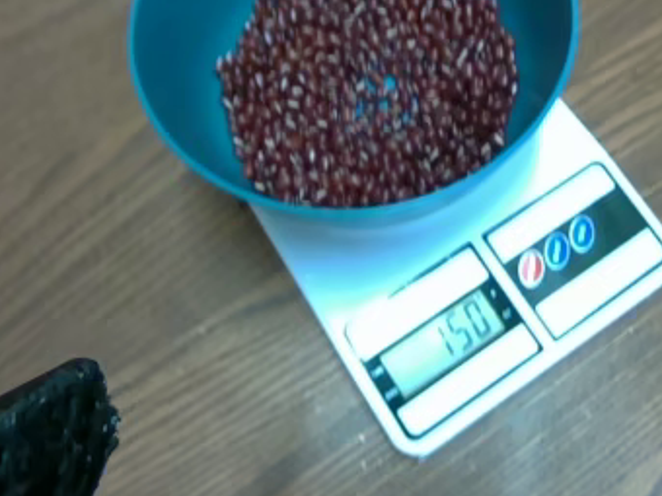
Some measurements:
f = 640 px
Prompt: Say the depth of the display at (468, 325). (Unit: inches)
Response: About 10.7 in from the camera.

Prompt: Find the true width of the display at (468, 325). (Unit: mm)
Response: 22 mm, roughly.

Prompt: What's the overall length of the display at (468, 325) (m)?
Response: Roughly 0.052 m at its longest.

